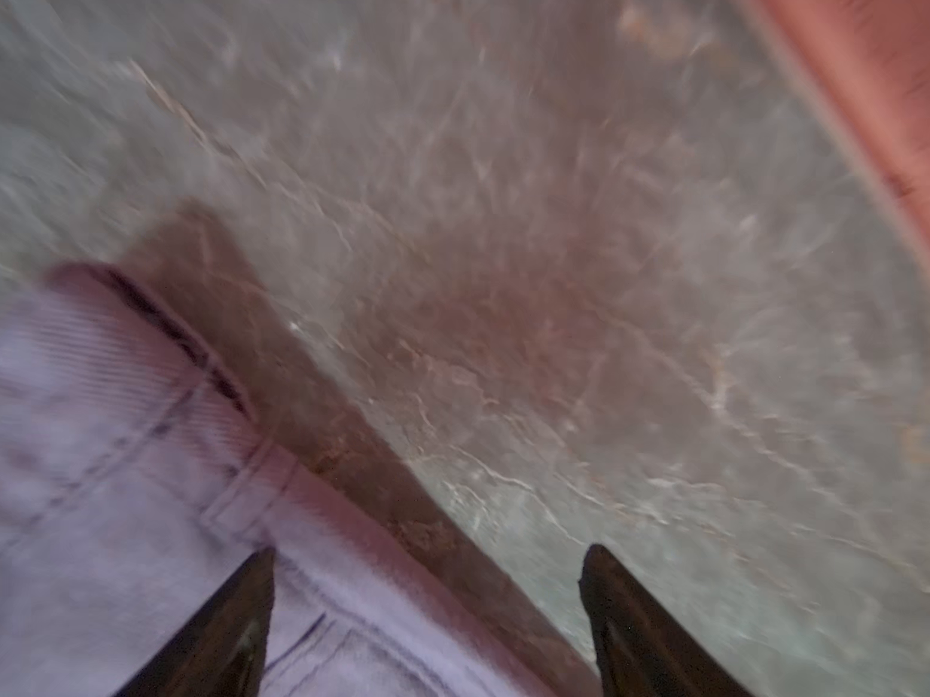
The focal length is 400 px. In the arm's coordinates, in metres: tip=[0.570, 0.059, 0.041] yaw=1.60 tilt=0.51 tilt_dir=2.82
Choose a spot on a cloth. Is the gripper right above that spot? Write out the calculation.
Cloth: at (28, 509)
Where the gripper would land: (414, 523)
Offset right in the image ~ -0.091 m
Offset up in the image ~ 0.015 m
Image right, in the arm's axes = (cos(yaw), sin(yaw)) = (cos(1.60), sin(1.60)) = (-0.029, 1.000)
Image up, in the arm's axes = (-sin(yaw), cos(yaw)) = (-1.000, -0.029)
Move = offset right * image right + offset up * image up = -0.091 * (-0.029, 1.000) + 0.015 * (-1.000, -0.029) = (-0.012, -0.091) m
Goal = tip + move = (0.570, 0.059) + (-0.012, -0.091) = (0.558, -0.032) m
Length of the move = sqrt((-0.012)**2 + (-0.091)**2) = 0.092 m
Lined up (within 0.02 m)? 0.092 >= 0.02, so no
